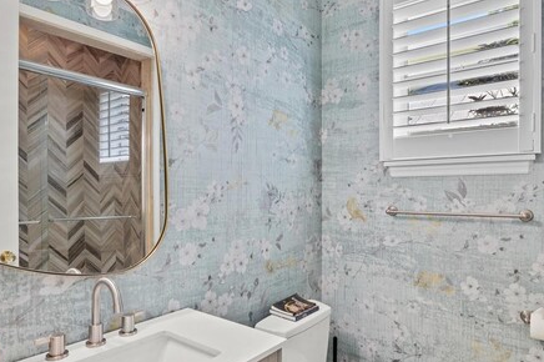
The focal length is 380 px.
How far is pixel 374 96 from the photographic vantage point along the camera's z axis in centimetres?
198

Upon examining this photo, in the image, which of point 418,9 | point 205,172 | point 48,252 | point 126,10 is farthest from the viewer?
point 418,9

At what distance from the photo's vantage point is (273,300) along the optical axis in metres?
1.83

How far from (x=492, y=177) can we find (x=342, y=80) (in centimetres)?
94

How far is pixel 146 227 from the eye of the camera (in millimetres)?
1309

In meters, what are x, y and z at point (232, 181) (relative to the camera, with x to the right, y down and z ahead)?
(-0.17, 0.00, 1.65)

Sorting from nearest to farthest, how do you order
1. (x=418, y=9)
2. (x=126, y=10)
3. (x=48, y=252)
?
1. (x=48, y=252)
2. (x=126, y=10)
3. (x=418, y=9)

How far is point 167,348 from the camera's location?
120 centimetres

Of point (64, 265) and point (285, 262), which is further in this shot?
point (285, 262)

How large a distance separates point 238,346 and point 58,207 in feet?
2.18

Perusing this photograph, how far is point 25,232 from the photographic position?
1.04 m

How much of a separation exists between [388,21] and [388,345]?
65.1 inches

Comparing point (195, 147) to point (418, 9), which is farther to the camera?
point (418, 9)

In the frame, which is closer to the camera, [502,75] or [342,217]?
[502,75]

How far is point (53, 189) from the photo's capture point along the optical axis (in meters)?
1.10

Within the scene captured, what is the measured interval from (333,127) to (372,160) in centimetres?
31

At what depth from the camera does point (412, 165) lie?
182 centimetres

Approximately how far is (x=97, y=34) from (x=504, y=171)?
5.41 feet

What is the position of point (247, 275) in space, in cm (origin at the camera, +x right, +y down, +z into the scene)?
(-11, 43, 170)

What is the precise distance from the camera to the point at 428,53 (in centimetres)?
177

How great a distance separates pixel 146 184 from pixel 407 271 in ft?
4.29

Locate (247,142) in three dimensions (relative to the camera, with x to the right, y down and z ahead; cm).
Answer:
(-11, -17, 173)

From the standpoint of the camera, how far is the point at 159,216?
135 cm
